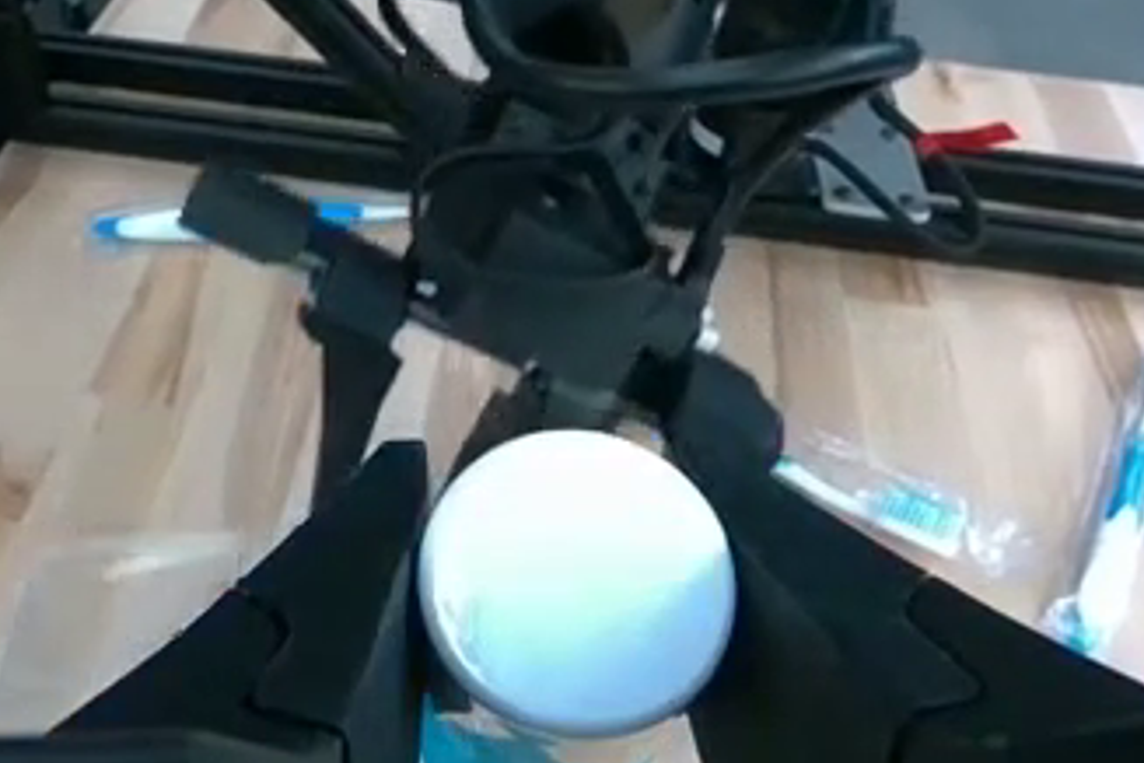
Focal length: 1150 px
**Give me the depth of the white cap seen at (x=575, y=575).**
Approx. 8.0 cm

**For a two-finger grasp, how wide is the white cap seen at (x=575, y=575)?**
Approx. 2.3 cm

